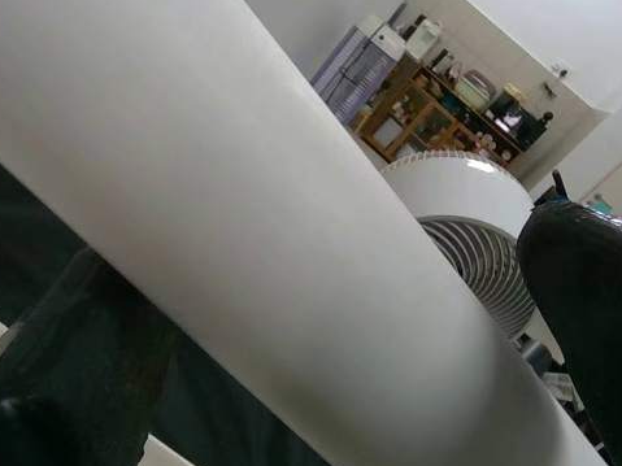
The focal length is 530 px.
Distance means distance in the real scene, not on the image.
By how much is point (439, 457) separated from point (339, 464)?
1.4cm

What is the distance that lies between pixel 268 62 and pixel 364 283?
0.03m

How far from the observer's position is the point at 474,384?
2.98 inches

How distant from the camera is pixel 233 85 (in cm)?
6.1

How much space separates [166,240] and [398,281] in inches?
1.19

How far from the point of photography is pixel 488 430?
0.250 ft

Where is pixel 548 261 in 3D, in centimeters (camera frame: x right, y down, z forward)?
(3.8, 0.5, 8.4)

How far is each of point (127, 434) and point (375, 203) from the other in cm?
4.2

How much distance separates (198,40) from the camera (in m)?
0.06

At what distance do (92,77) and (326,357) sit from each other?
0.142ft

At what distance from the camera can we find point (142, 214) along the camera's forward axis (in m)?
0.06

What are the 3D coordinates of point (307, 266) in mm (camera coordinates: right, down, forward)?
(0, 4, 65)

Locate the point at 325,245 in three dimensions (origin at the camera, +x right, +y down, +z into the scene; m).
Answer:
(0.002, 0.002, 0.065)

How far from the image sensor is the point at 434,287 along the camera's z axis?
0.07 metres

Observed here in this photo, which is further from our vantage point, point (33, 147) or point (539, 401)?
point (539, 401)

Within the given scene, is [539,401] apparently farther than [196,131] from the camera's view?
Yes

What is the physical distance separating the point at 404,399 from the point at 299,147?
3.6 centimetres

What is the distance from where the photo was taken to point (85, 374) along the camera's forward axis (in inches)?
2.35

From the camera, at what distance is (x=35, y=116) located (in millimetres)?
57

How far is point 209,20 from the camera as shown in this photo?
0.06m
